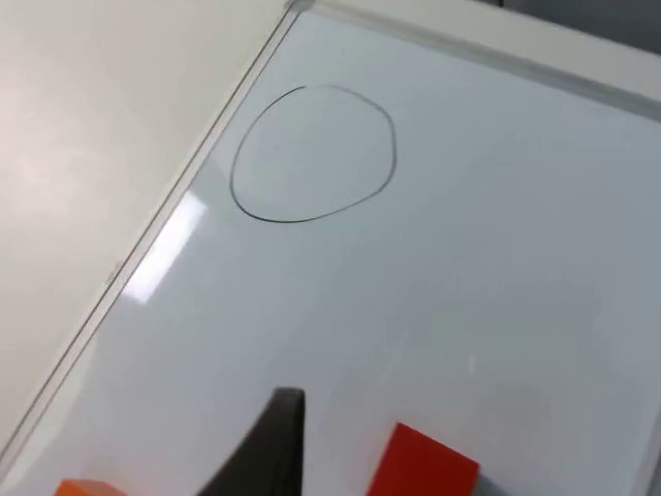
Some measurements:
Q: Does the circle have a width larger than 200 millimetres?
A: nope
